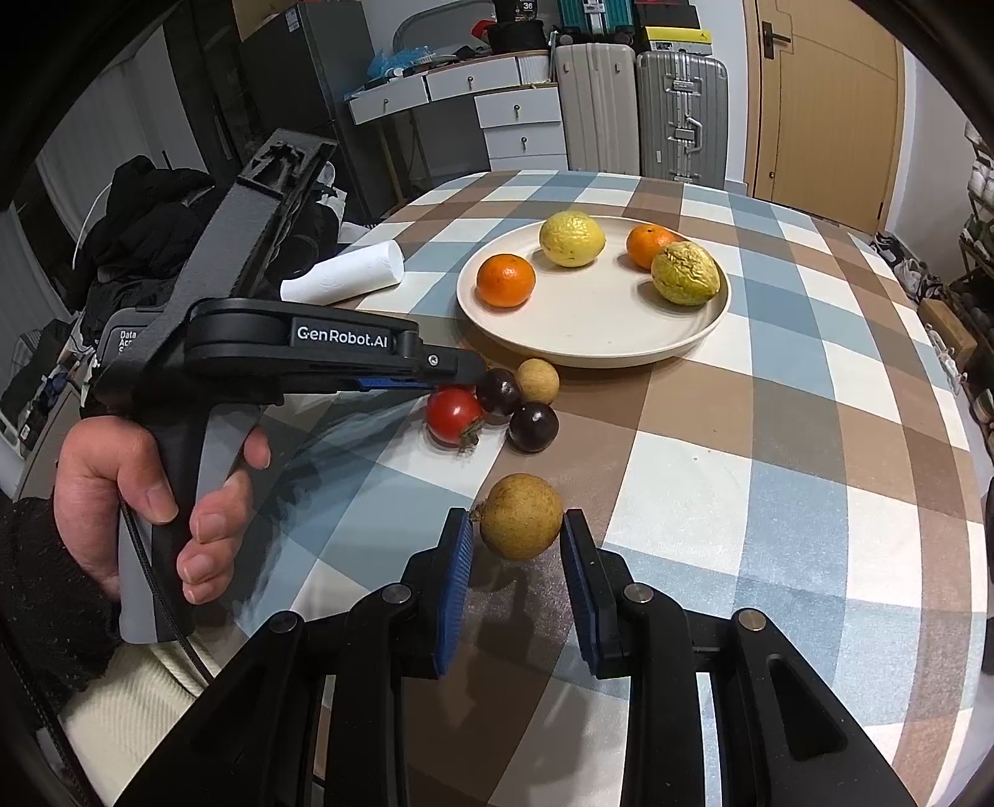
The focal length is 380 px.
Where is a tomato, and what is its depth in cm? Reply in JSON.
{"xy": [453, 416], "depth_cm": 18.9}
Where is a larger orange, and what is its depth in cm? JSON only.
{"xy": [505, 279], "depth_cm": 24.4}
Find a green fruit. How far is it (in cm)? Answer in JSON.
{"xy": [684, 273], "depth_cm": 21.9}
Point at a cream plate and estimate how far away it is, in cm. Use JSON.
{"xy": [598, 315], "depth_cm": 25.5}
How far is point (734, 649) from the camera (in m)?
0.061
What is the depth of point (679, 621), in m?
0.068
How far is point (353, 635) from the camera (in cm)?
6.4
